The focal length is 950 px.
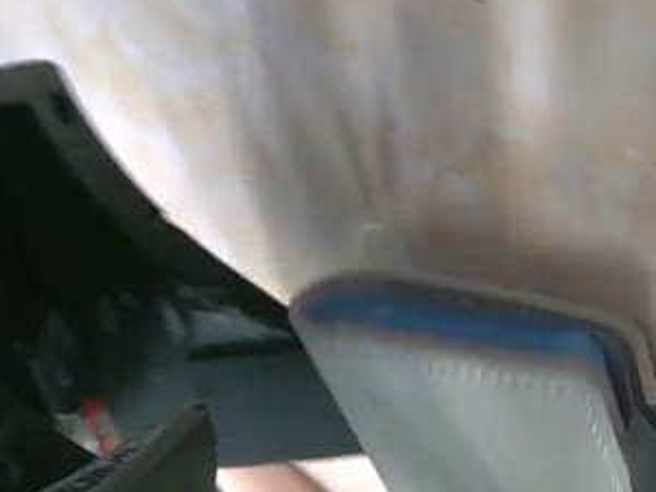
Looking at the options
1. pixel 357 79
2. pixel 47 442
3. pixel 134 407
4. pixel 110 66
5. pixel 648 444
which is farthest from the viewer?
pixel 110 66

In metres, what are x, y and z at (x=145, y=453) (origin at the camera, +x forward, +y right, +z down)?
(0.120, -0.022, 0.026)

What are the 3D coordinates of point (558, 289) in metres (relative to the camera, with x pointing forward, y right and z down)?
(0.168, 0.042, 0.008)

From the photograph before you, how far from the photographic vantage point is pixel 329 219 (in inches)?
8.80

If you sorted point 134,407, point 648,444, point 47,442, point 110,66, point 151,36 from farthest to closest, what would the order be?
point 110,66
point 151,36
point 134,407
point 47,442
point 648,444

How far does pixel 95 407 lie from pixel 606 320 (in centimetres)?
11.8

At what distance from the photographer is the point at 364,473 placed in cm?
29.4

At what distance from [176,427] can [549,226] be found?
0.072 metres

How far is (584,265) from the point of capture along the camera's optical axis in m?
0.159

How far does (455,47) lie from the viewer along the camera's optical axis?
0.157m

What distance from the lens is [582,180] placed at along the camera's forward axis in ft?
0.489

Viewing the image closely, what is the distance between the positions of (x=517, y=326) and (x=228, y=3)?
97 mm

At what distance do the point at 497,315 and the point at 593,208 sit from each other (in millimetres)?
26

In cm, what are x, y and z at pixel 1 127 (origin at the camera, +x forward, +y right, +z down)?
(18.7, -6.0, -2.2)

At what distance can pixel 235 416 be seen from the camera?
220 millimetres

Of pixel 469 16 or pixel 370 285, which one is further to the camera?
pixel 370 285

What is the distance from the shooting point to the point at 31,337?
196 mm

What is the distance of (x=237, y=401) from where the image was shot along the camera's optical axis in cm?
21.7

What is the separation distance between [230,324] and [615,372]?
8.8 centimetres

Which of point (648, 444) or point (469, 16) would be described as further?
point (469, 16)

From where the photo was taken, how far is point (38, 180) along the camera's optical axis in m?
0.191

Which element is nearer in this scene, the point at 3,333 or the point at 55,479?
the point at 55,479

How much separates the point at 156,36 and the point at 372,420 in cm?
11.2
